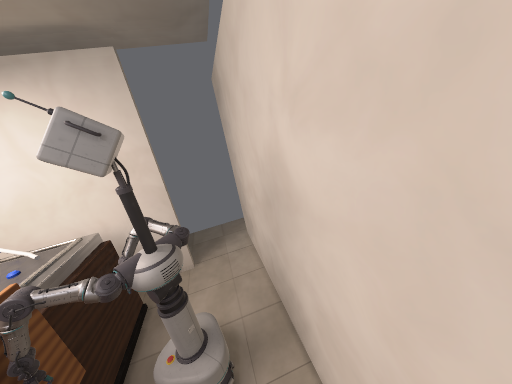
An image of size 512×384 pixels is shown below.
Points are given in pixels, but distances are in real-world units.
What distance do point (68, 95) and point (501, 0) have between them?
87.23 inches

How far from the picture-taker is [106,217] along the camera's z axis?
1.747 meters

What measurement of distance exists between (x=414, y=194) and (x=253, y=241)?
2.121 metres

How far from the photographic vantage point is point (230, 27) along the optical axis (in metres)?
0.902

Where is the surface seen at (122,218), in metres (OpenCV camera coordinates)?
(-1.310, 0.260, 1.788)

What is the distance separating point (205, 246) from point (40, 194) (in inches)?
65.72

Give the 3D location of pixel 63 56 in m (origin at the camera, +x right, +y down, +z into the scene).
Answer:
(-1.458, -1.026, 1.380)

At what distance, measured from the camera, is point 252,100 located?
2.872 ft

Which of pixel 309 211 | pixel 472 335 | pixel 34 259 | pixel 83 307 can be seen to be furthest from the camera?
pixel 34 259

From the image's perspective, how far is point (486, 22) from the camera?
17.0cm

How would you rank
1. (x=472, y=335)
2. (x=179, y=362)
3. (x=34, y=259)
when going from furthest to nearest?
(x=34, y=259) > (x=179, y=362) > (x=472, y=335)

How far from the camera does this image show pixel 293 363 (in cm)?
111.7

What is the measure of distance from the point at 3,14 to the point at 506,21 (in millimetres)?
2284

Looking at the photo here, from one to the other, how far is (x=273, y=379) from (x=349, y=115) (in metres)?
1.435

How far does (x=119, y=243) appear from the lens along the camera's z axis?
1841 millimetres

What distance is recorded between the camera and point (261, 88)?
0.729 m

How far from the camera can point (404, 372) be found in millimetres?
389

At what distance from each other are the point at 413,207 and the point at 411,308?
19.9 centimetres

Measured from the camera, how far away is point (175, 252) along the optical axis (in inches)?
34.63

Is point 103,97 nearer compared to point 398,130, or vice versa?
point 398,130

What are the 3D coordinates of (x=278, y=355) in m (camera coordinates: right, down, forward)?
(0.145, 1.050, 1.171)

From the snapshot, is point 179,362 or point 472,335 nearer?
point 472,335

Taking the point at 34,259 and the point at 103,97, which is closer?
the point at 34,259
